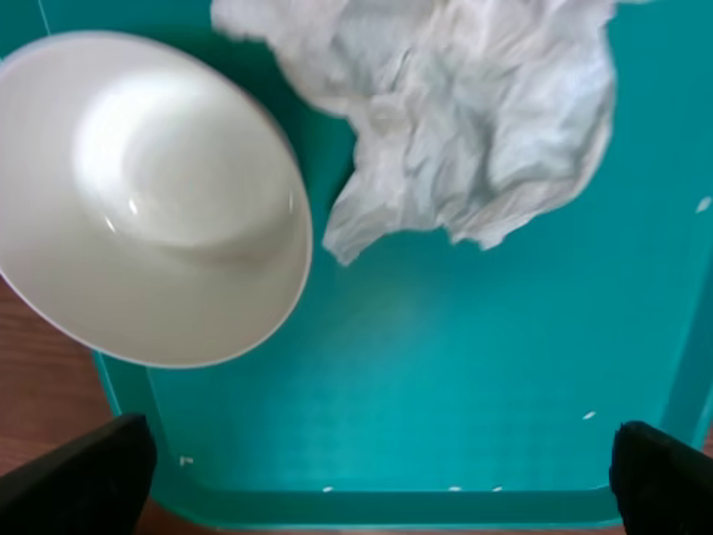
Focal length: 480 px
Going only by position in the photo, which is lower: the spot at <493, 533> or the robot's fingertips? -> In the photo, the spot at <493, 533> appears lower than the robot's fingertips.
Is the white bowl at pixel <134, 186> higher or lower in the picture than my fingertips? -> In the picture, the white bowl at pixel <134, 186> appears higher than the fingertips.
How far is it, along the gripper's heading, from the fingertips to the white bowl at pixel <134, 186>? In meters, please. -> About 0.124 m.
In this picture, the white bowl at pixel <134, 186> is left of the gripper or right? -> Going by the photo, left.
